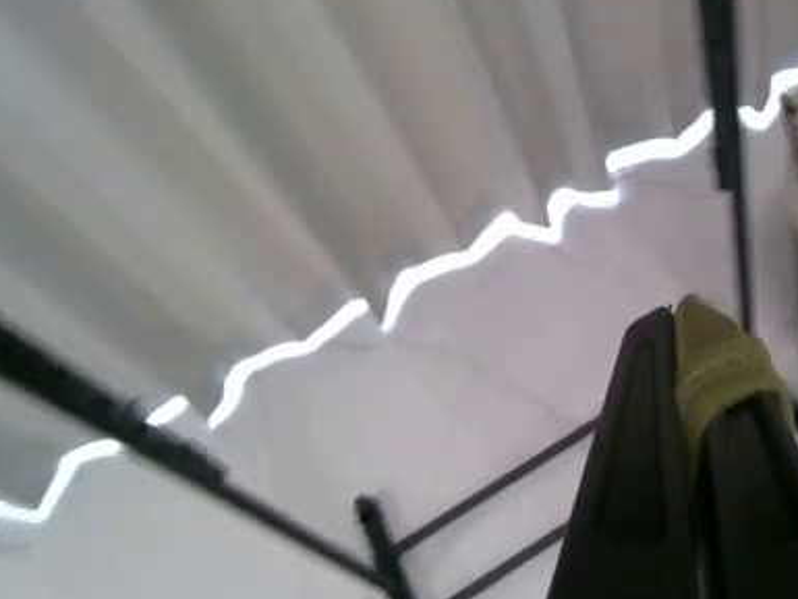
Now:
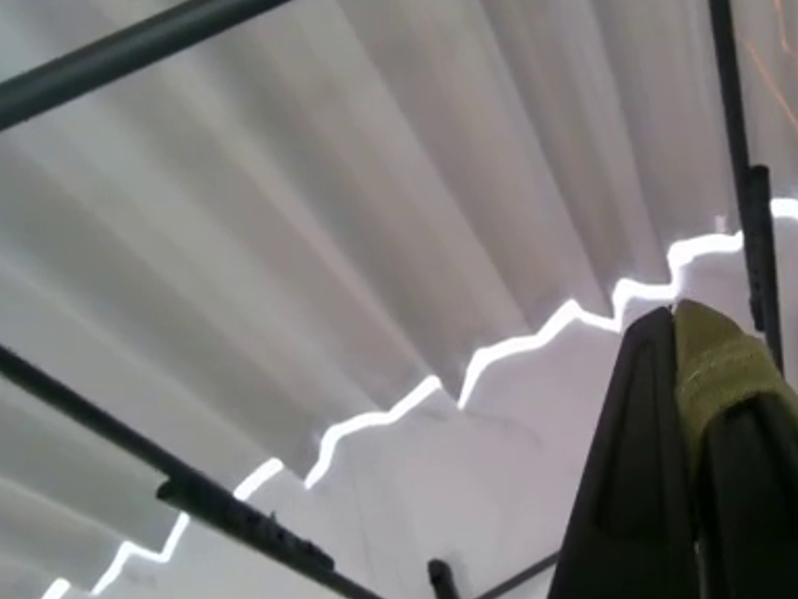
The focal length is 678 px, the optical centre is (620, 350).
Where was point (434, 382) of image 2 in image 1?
[357, 307]
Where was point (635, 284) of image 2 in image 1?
[575, 193]
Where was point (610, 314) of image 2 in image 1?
[546, 223]
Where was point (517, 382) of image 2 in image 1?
[449, 302]
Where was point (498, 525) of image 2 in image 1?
[434, 455]
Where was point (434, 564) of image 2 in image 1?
[362, 502]
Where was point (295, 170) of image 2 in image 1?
[168, 29]
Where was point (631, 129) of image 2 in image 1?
[567, 5]
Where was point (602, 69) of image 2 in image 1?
out of view
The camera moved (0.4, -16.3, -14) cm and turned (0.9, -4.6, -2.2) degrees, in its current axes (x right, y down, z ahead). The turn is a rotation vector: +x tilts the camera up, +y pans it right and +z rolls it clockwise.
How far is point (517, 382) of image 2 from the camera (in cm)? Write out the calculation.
Same point in image 1: (449, 302)
Lens distortion: small
With the camera's turn undone = (449, 302) rotated by (-0.9, 4.6, 2.2) degrees = (508, 308)
Parallax in y = 308 - 382 = -74 px
Pixels from centre = 308 - 350 = -42 px
Depth = (focal length * move down - pixels from centre * move ahead) / parallax = (678 * (-16.3) - (-42) * (-14)) / (-74) = (-11051.4 - 588) / (-74) = -11639.4 / (-74) = 157.3 cm
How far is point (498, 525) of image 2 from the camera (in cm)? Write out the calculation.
Same point in image 1: (434, 455)
Lens distortion: small
With the camera's turn undone = (434, 455) rotated by (-0.9, 4.6, 2.2) degrees = (487, 458)
Parallax in y = 458 - 525 = -67 px
Pixels from centre = 458 - 350 = 108 px
Depth = (focal length * move down - pixels from centre * move ahead) / parallax = (678 * (-16.3) - 108 * (-14)) / (-67) = (-11051.4 - (-1512)) / (-67) = -9539.4 / (-67) = 142.4 cm
